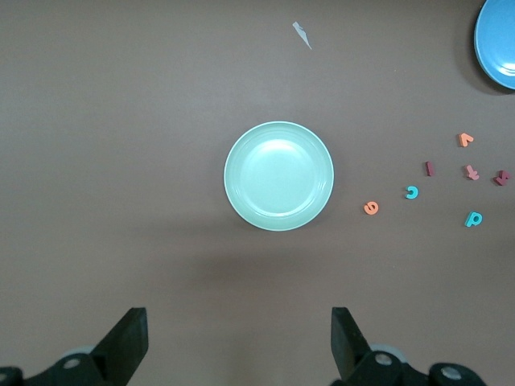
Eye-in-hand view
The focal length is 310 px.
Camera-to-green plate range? about 57.6 cm
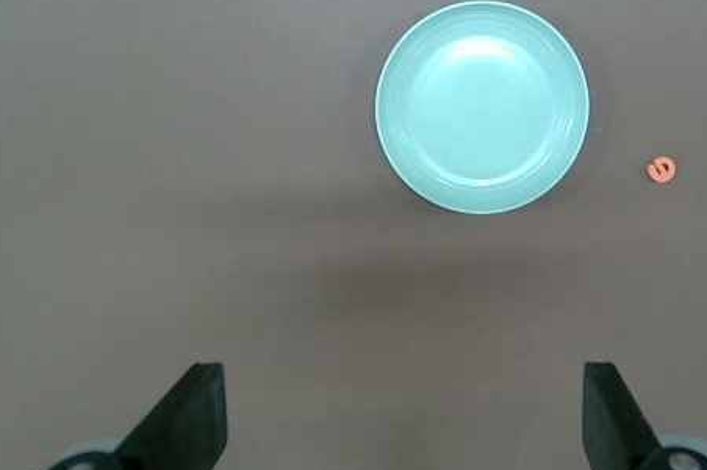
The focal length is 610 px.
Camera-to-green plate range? about 57.5 cm
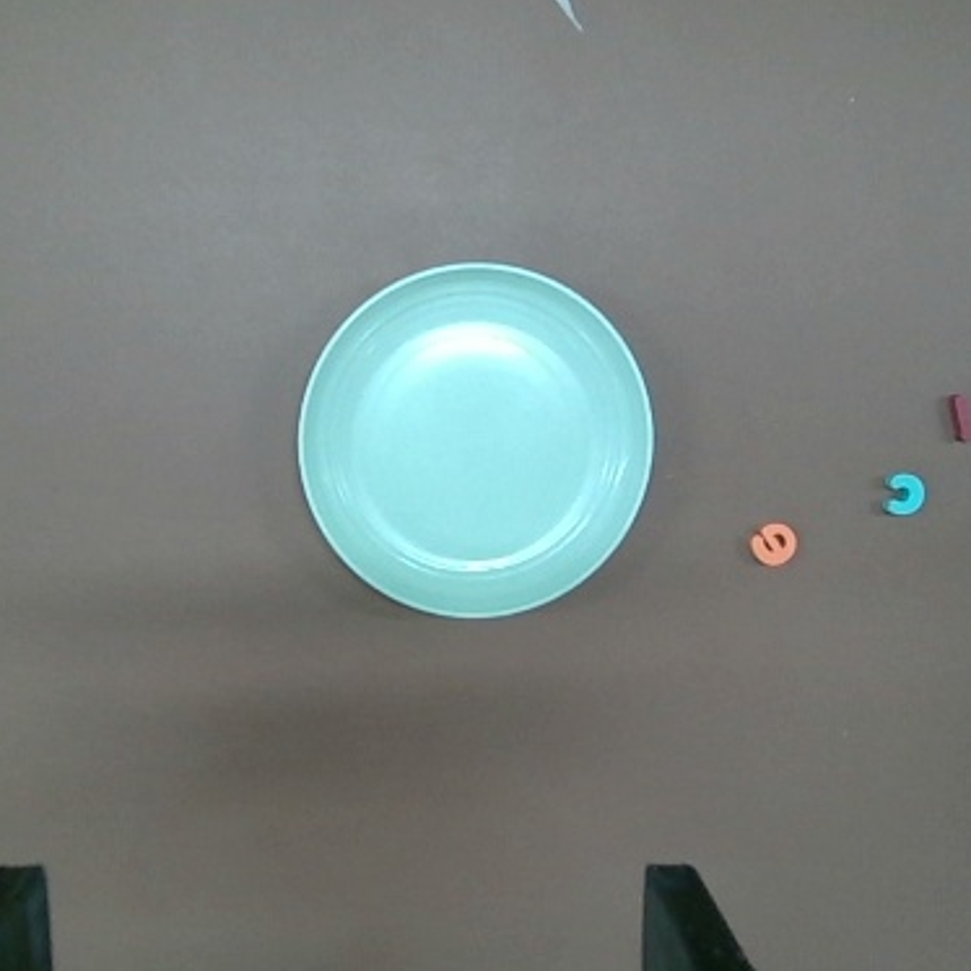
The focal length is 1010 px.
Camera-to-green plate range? about 57.5 cm
